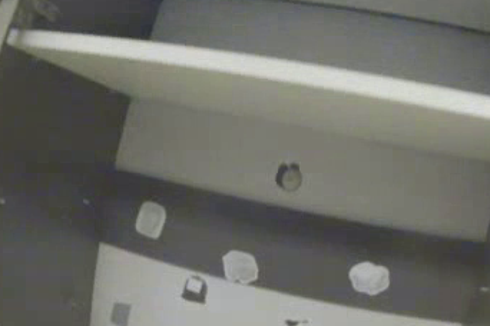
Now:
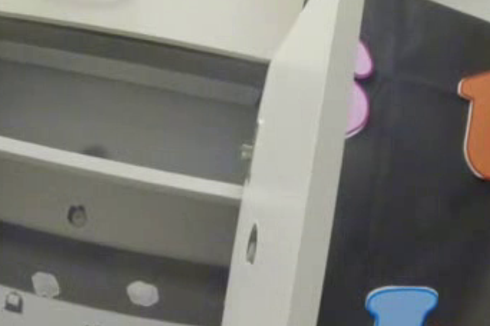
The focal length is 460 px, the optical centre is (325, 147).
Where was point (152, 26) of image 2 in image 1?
out of view
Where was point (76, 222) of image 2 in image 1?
[287, 185]
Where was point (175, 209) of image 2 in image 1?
[420, 168]
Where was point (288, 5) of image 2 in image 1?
out of view
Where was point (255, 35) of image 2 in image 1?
out of view
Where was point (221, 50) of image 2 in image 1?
out of view
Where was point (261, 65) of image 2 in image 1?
out of view
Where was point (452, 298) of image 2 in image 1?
out of view
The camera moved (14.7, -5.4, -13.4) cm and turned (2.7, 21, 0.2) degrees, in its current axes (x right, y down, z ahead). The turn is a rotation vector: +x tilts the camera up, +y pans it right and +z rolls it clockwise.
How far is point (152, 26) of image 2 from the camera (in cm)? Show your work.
In image 1: out of view, so can't triangulate
Depth by eye ≈ 44.4 cm
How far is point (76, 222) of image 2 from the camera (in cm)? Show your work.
In image 1: (287, 185)
Lens distortion: too large to triangulate
Depth by eye ≈ 63.4 cm
